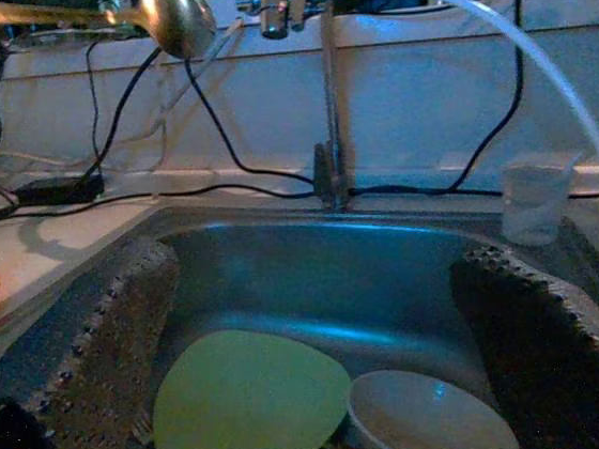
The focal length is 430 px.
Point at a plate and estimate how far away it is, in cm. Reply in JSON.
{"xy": [249, 402], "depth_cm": 48.0}
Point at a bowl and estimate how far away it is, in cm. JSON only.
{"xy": [431, 423], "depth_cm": 41.6}
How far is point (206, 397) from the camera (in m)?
0.492
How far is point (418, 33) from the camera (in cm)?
47.9
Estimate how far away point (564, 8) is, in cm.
43.1
